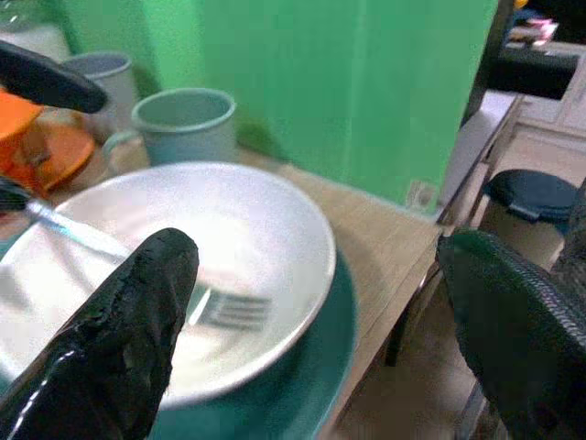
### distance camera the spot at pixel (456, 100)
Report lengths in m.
Close to 0.246 metres.

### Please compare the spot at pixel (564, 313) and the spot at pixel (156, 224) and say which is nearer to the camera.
The spot at pixel (564, 313), it seems.

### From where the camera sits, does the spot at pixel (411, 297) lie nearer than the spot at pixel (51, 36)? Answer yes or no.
yes

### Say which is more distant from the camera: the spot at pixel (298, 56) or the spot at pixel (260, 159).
That's the spot at pixel (260, 159).

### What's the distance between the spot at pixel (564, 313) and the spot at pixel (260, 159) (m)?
That's roughly 0.330 metres.

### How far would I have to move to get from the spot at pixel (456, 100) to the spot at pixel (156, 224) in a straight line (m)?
~0.212 metres

